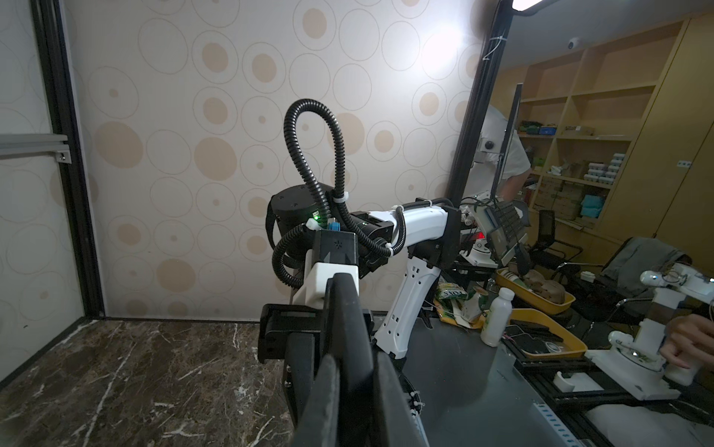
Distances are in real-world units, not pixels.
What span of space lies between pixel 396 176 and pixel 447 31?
37.6 cm

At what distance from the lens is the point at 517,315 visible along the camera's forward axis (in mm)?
1170

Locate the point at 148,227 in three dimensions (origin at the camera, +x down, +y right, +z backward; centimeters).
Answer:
(0.9, -56.8, -69.2)

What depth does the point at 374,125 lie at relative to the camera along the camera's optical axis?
27.82 inches

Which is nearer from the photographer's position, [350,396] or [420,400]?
[350,396]

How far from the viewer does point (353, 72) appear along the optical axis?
0.659 m

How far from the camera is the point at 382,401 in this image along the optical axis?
0.069m

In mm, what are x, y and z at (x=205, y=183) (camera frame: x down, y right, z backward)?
(-102, -405, -681)

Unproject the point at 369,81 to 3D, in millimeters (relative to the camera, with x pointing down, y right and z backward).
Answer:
(-356, 42, -671)

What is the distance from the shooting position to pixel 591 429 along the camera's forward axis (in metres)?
0.607

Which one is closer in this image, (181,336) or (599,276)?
(181,336)

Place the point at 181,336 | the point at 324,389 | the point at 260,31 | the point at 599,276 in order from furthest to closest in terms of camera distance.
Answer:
the point at 599,276 > the point at 181,336 > the point at 260,31 > the point at 324,389

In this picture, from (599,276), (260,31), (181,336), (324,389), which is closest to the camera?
(324,389)

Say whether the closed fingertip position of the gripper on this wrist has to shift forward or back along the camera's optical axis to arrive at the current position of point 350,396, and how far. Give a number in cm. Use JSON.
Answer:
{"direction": "back", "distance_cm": 2.0}

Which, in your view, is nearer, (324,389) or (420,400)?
(324,389)

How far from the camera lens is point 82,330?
63.1 cm

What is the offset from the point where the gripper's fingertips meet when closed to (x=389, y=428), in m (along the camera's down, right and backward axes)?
(-0.004, 0.010, 0.033)

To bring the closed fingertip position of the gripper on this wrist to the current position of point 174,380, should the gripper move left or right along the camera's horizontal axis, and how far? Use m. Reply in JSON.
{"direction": "left", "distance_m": 0.396}

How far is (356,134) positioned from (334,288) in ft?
2.083

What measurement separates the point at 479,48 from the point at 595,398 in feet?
3.060

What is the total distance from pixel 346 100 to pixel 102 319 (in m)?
0.858

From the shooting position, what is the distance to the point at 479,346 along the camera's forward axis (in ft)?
2.654

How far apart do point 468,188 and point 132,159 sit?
93.8 cm

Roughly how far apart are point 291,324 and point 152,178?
684 mm

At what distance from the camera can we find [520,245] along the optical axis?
836mm

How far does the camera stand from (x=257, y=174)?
0.695 metres

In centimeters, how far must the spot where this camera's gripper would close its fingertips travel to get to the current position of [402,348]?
49.2
